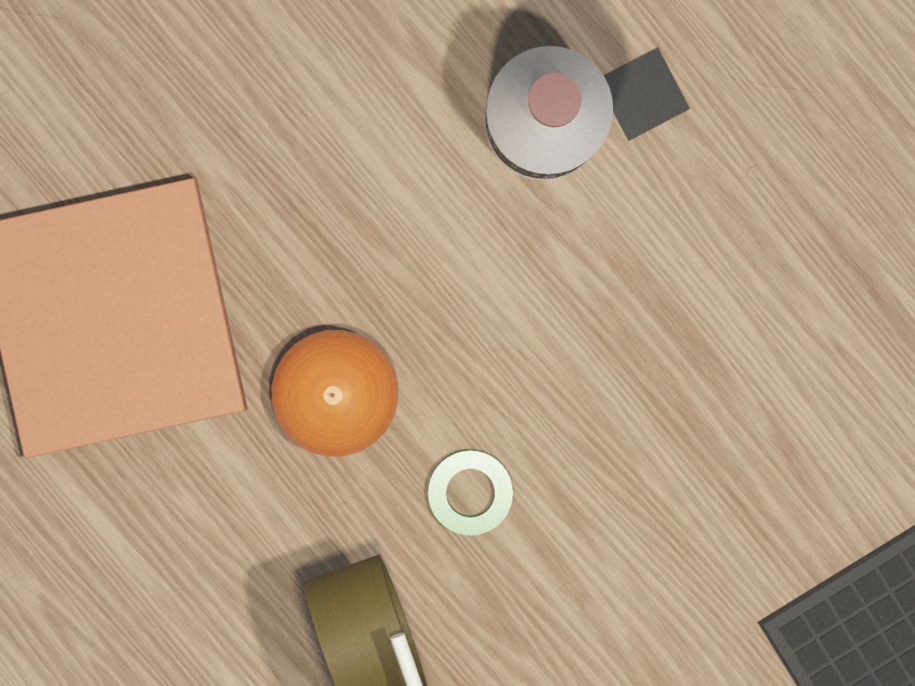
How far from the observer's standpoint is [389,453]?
7.191 feet

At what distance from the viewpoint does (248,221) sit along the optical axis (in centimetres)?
218.8

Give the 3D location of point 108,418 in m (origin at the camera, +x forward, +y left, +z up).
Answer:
(2.164, 0.227, -0.049)

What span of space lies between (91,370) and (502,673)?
0.34 meters

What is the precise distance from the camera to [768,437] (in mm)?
2191

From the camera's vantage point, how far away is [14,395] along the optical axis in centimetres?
216.4

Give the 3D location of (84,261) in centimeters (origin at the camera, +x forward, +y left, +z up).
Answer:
(216.2, 24.3, 5.3)

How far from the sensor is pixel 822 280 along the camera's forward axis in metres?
2.19

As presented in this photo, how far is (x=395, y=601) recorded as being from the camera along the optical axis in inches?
80.48

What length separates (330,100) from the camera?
218.6 cm

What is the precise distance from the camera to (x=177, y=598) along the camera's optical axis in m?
2.19

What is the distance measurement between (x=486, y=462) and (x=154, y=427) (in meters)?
0.22

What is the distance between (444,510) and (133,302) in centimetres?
24.3

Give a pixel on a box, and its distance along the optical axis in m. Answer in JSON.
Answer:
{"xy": [114, 319], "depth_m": 2.162}

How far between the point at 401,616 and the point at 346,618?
86mm
